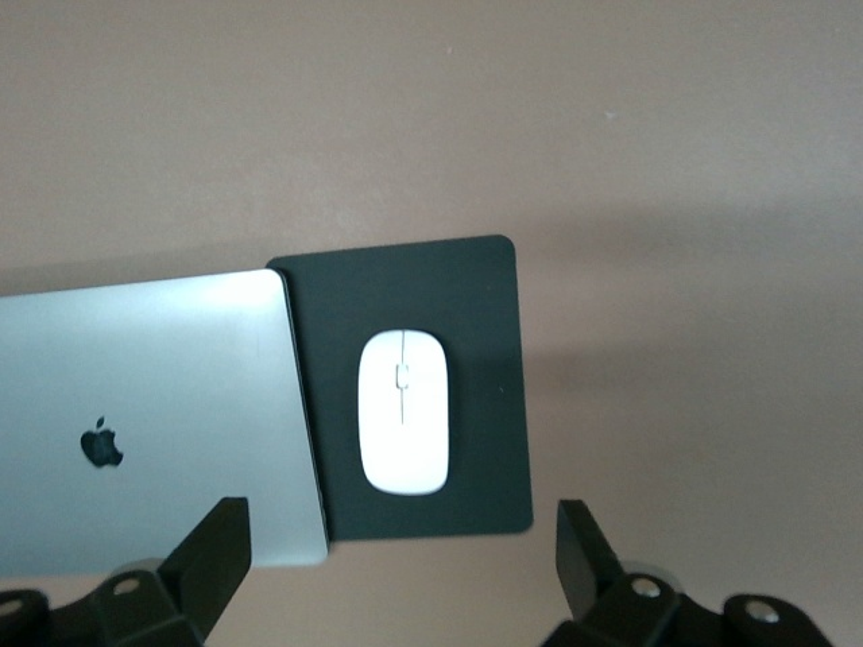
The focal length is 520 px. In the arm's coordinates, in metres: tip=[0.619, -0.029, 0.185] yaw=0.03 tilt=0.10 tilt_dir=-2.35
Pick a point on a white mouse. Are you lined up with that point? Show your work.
White mouse: at (402, 363)
Going straight down, the gripper lands at: (440, 383)
Gap right in the picture ≈ -0.024 m
Gap up in the picture ≈ 0.014 m
Picture right, in the arm's axes = (cos(yaw), sin(yaw)) = (cos(0.03), sin(0.03)) = (1.000, 0.030)
Picture up, in the arm's axes = (-sin(yaw), cos(yaw)) = (-0.030, 1.000)
Move = gap right · picture right + gap up · picture up = -0.024 · (1.000, 0.030) + 0.014 · (-0.030, 1.000) = (-0.024, 0.013) m
Goal = tip + move = (0.619, -0.029) + (-0.024, 0.013) = (0.595, -0.016) m
Length of the move = √((-0.024)² + 0.013²) = 0.027 m
Lined up (within 0.02 m)? 0.027 ≥ 0.02, so no
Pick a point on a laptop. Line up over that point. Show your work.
Laptop: at (151, 396)
Going straight down, the gripper lands at: (440, 383)
Gap right in the picture ≈ -0.197 m
Gap up in the picture ≈ -0.010 m
Picture right, in the arm's axes = (cos(yaw), sin(yaw)) = (cos(0.03), sin(0.03)) = (1.000, 0.030)
Picture up, in the arm's axes = (-sin(yaw), cos(yaw)) = (-0.030, 1.000)
Move = gap right · picture right + gap up · picture up = -0.197 · (1.000, 0.030) + (-0.010) · (-0.030, 1.000) = (-0.197, -0.016) m
Goal = tip + move = (0.619, -0.029) + (-0.197, -0.016) = (0.422, -0.045) m
Length of the move = √((-0.197)² + (-0.016)²) = 0.198 m
Already lined up (within 0.02 m)? 0.198 ≥ 0.02, so no
